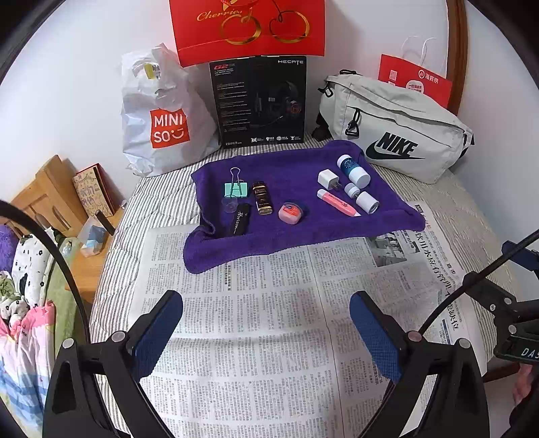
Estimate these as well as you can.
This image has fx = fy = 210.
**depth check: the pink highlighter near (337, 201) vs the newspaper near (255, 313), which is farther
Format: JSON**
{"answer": "pink highlighter"}

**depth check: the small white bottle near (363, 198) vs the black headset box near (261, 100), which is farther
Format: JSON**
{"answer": "black headset box"}

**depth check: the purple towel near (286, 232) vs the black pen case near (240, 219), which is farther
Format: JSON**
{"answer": "black pen case"}

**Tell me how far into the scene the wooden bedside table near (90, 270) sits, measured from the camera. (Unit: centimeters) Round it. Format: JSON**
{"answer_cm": 49}

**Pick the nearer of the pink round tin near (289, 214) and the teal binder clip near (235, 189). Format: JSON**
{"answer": "pink round tin"}

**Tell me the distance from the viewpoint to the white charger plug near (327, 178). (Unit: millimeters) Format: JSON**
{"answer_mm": 354}

